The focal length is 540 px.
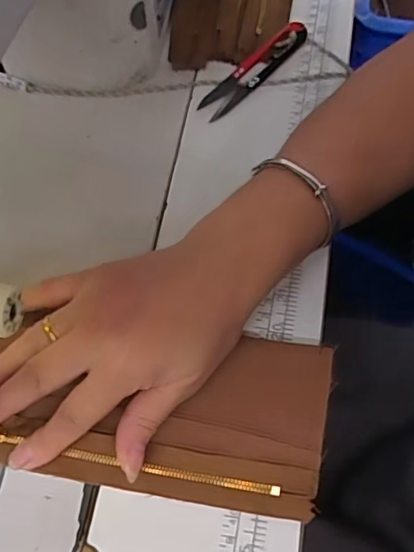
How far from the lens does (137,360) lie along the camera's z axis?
264 millimetres

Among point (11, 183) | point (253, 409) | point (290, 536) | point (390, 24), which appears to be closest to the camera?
point (290, 536)

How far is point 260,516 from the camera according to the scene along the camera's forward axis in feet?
0.90

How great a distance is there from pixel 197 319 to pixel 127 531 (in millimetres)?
120

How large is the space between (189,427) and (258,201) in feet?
0.43

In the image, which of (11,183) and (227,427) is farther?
(11,183)

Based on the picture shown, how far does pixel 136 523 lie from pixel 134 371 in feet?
0.28

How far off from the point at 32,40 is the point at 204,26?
0.13 meters

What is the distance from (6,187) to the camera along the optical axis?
38.4cm

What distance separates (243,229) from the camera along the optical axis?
29.4cm

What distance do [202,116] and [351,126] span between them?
12.0cm

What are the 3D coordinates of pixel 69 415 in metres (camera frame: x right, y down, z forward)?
(-0.071, 0.073, 0.275)

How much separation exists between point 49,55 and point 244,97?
0.14 meters

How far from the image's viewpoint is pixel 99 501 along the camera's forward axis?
28.3 centimetres

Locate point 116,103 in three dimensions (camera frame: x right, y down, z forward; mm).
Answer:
(-66, -124, 411)

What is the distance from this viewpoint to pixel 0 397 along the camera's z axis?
11.40 inches

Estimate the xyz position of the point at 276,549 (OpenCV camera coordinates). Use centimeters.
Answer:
(3.6, 14.3, 26.9)

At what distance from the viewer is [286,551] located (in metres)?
0.27

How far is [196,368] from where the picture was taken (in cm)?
27.8

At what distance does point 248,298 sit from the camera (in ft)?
0.93

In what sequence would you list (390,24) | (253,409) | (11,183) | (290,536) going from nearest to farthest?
(290,536), (253,409), (11,183), (390,24)

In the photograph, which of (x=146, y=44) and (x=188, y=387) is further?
(x=146, y=44)

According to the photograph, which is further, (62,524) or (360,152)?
(360,152)
